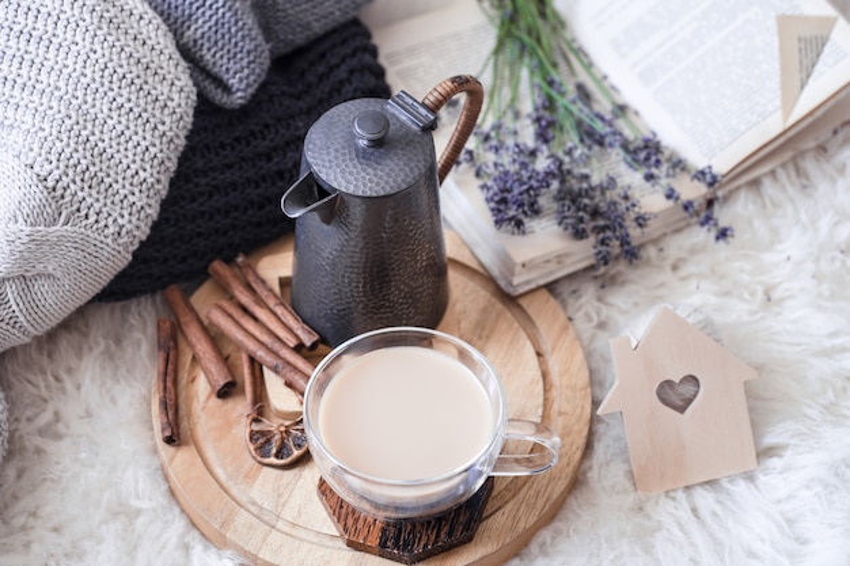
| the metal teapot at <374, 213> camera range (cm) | 79.9 |
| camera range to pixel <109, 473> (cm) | 86.0 |
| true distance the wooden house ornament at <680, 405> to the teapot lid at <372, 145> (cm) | 24.1 |
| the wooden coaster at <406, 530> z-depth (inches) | 31.7 |
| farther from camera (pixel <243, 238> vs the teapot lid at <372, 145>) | pixel <243, 238> |
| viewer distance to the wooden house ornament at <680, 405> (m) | 0.869 |
